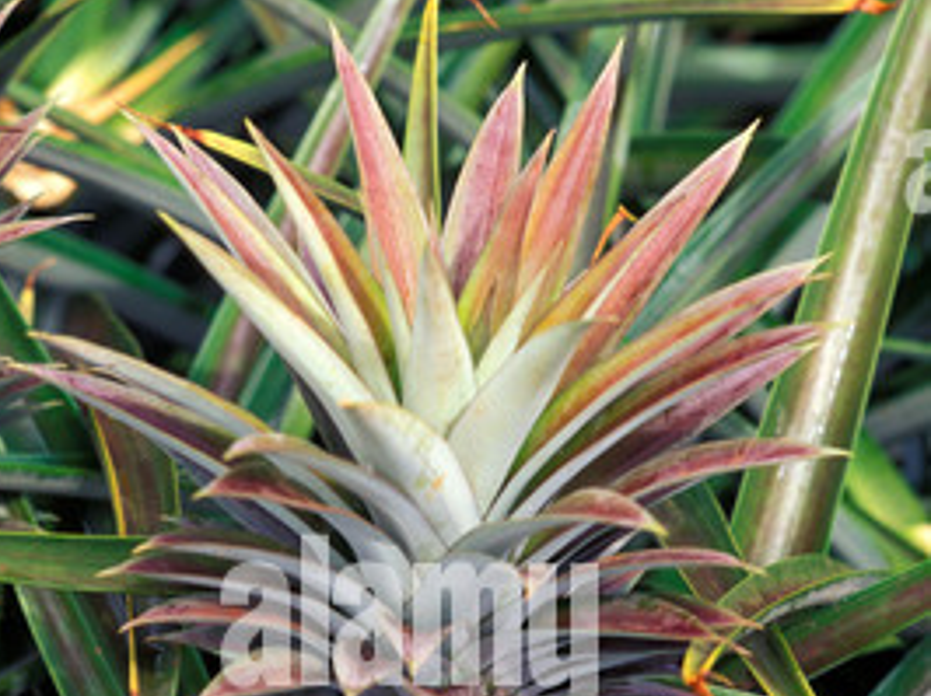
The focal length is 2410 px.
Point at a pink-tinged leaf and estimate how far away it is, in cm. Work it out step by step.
Position in the image: (663, 410)
Edge pixels: (498, 508), (810, 330)
Apparent size = sqrt((810 - 498)^2 + (508 - 330)^2) = 359 px
Physical size ≈ 9.9 cm
Depth = focal length * physical size / apparent size = 2410 * 9.9 / 359 = 66.5 cm
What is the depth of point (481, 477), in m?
0.660
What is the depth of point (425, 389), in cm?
65.1
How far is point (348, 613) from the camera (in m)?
0.682
